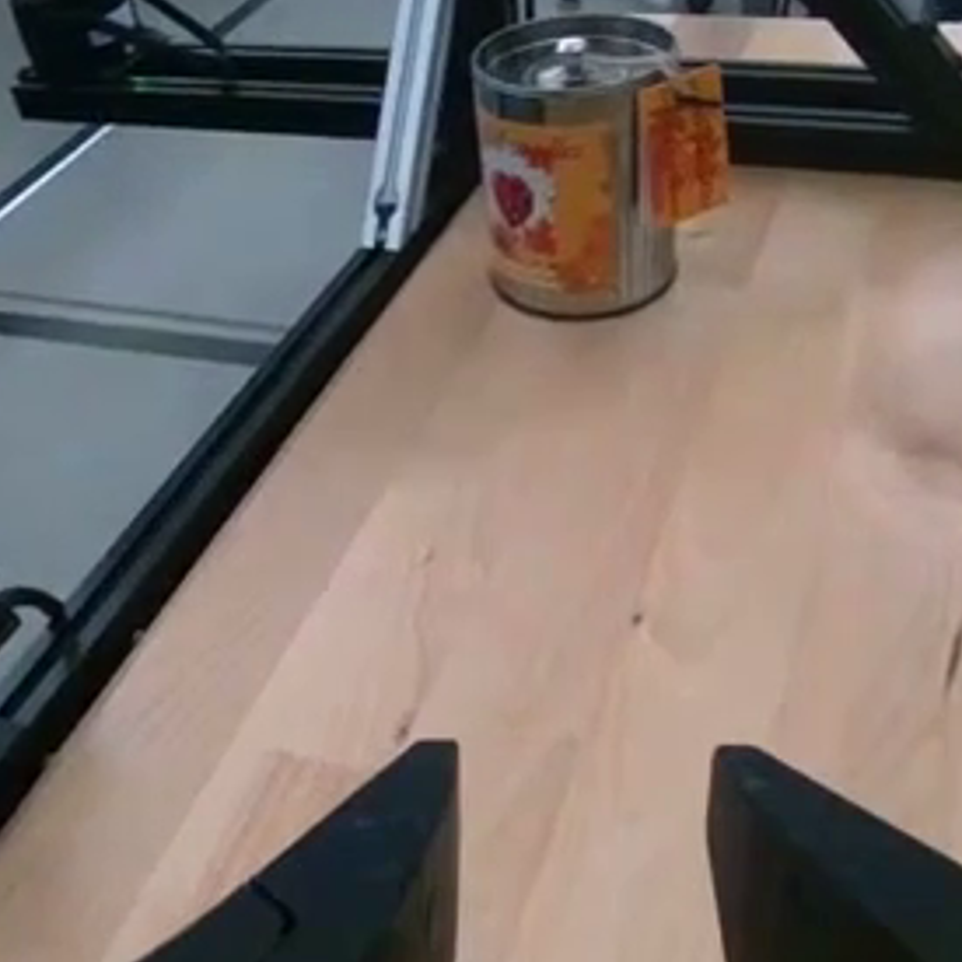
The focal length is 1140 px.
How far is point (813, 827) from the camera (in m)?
0.09
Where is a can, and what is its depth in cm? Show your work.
Pixel: (571, 68)
Edge pixels: (484, 166), (645, 166)
Size in pixels = 645 - 484 = 161 px
Actual size: about 5.9 cm
Depth = focal length * actual size / size in pixels = 1140 * 5.9 / 161 = 41.8 cm
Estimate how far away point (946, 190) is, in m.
0.49
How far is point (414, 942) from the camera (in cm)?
7.7
